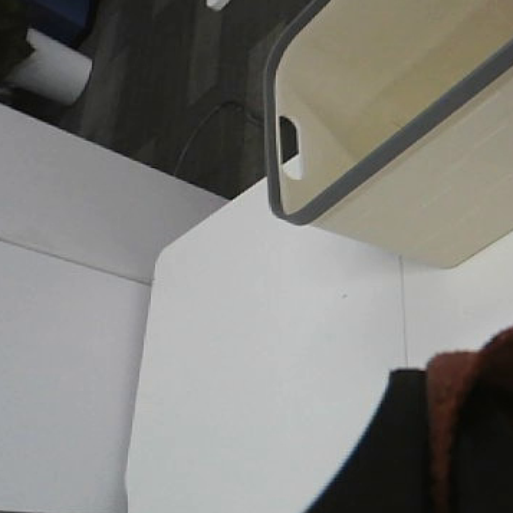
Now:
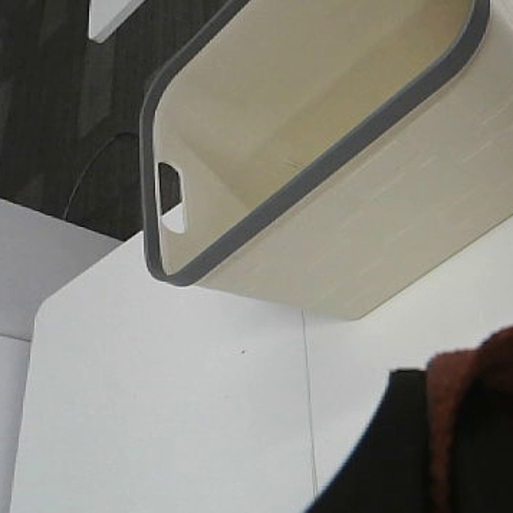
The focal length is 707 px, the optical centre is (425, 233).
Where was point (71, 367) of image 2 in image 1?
[189, 306]
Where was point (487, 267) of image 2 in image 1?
out of view
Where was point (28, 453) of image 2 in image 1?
[150, 381]
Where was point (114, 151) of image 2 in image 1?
[220, 118]
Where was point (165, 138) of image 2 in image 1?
[285, 94]
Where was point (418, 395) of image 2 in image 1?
on the gripper
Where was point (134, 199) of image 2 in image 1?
[237, 163]
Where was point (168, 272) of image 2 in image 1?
[288, 212]
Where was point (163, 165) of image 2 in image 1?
[283, 119]
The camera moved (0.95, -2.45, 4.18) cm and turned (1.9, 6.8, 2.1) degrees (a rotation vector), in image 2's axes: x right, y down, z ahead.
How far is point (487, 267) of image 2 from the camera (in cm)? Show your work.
Same point in image 1: out of view, so can't triangulate
Depth ≈ 63.6 cm
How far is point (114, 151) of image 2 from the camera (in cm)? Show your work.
Same point in image 1: (220, 118)
Lens distortion: small
Without the rotation = (220, 118) rotated by (-1.9, -6.8, -2.1) degrees = (123, 147)
Disparity in x = 123 − 114 = 9 px, too small to triangulate
Depth ≈ 309.6 cm
